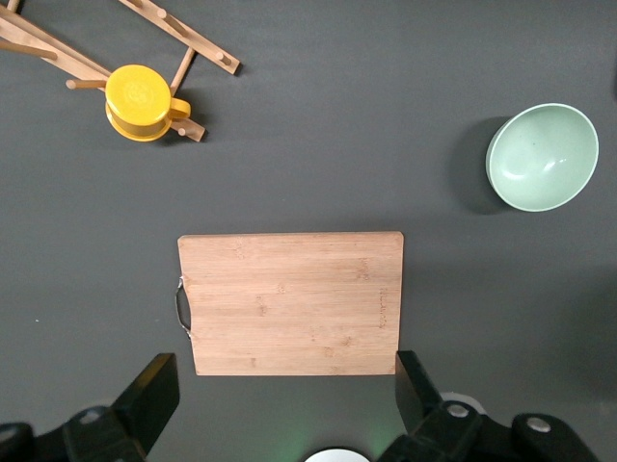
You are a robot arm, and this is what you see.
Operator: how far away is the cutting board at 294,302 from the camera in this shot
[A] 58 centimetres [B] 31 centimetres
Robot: A
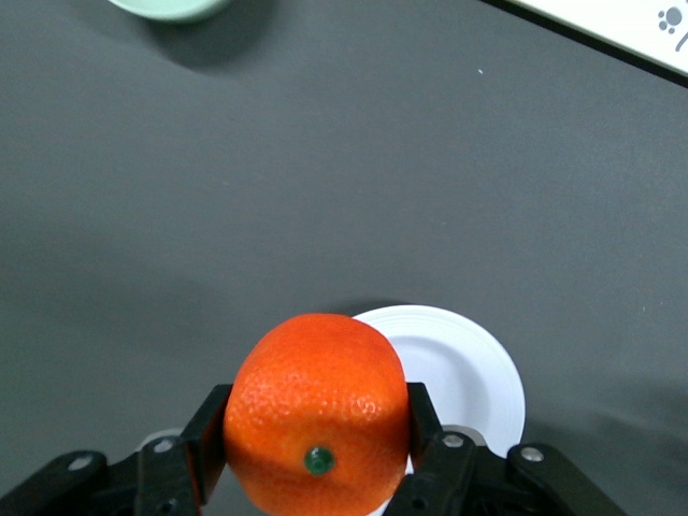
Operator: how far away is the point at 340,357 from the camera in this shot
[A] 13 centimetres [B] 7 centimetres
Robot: A
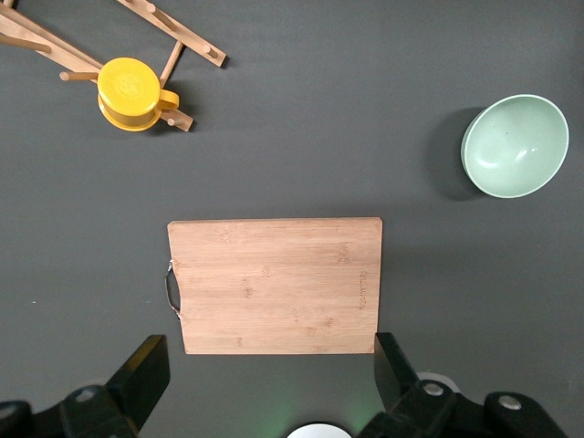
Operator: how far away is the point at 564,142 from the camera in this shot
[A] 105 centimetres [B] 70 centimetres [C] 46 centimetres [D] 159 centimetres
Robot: C
